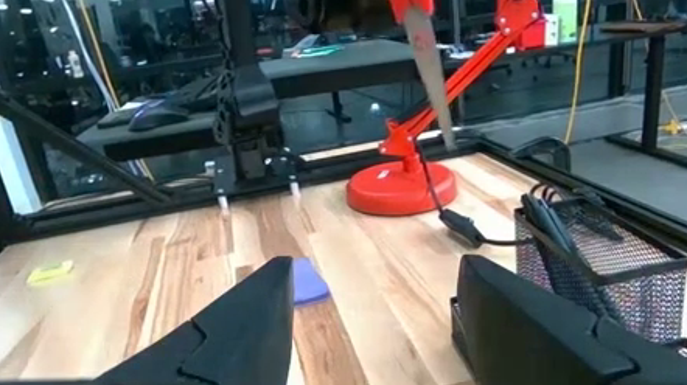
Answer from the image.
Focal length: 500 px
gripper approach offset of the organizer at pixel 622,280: 6 inches.
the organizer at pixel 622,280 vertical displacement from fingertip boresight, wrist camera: 3 inches down.
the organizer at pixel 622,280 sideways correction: 6 inches right.
